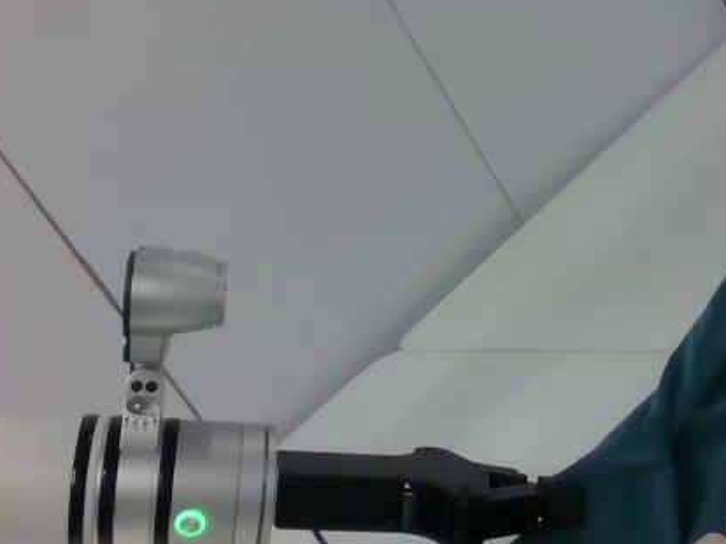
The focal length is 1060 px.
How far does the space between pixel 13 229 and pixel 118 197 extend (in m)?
0.09

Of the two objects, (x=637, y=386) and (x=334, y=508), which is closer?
(x=334, y=508)

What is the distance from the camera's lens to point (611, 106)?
45.42 inches

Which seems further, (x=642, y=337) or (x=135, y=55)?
(x=135, y=55)

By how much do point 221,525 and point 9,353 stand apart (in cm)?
45.4

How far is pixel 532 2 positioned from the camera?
1103 mm

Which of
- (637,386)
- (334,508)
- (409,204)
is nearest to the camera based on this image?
(334,508)

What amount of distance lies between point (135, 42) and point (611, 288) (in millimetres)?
450

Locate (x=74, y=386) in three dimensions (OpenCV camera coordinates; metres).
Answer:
(-0.236, 0.094, 0.901)

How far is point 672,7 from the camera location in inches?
46.83

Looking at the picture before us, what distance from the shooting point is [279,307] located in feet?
3.21

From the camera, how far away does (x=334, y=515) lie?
0.50 m

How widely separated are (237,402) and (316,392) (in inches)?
2.94

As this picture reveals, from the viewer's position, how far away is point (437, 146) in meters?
1.05

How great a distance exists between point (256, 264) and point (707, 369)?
470mm

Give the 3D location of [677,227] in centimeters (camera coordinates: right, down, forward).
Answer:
(25.2, -3.6, 83.9)

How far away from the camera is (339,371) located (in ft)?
3.29

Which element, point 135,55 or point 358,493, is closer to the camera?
point 358,493

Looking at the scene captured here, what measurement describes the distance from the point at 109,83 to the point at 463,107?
35.1 cm

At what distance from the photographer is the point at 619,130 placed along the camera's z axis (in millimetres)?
1156

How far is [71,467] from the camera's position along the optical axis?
470 millimetres

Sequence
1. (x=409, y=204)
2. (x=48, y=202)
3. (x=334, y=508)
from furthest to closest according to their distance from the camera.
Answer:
(x=409, y=204) > (x=48, y=202) > (x=334, y=508)

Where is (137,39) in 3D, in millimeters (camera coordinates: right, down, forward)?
(-191, -199, 921)
